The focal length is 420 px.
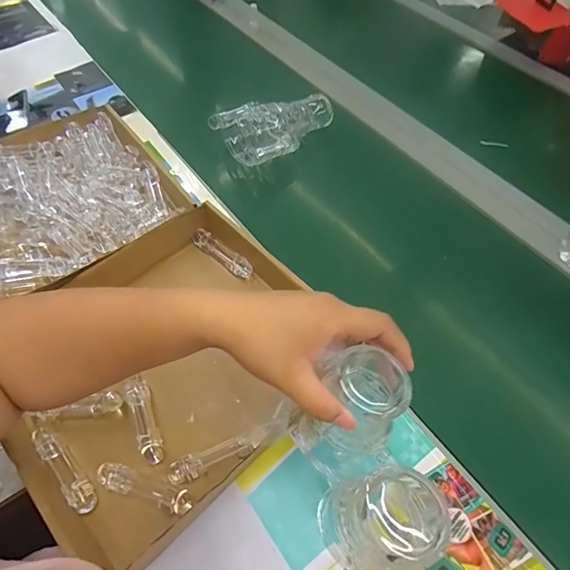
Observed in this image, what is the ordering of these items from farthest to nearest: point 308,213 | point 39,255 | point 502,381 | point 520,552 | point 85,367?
point 308,213
point 502,381
point 39,255
point 520,552
point 85,367

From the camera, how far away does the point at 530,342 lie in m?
0.602

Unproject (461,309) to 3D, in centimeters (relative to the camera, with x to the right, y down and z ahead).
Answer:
(28.0, 4.0, 66.1)

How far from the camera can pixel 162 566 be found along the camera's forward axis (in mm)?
365

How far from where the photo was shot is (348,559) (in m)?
0.371

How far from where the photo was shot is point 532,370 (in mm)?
598

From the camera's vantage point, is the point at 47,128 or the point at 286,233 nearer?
the point at 47,128

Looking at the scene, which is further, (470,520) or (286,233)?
(286,233)

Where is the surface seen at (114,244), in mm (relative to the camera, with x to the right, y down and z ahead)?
(-209, -50, 512)

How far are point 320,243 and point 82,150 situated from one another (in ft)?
1.434

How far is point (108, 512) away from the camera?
383mm

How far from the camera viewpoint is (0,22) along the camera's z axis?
0.884m

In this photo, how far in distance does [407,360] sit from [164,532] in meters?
0.273

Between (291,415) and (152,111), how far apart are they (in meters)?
1.528

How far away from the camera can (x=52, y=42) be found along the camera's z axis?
855 mm

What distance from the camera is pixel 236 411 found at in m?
0.408

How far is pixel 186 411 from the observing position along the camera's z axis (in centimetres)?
42.0

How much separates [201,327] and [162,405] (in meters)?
0.193

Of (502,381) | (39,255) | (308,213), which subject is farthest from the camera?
(308,213)

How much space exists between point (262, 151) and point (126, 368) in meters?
0.403

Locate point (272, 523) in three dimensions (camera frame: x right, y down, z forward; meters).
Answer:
(-0.012, 0.234, 0.407)

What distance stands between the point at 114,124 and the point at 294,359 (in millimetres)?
548
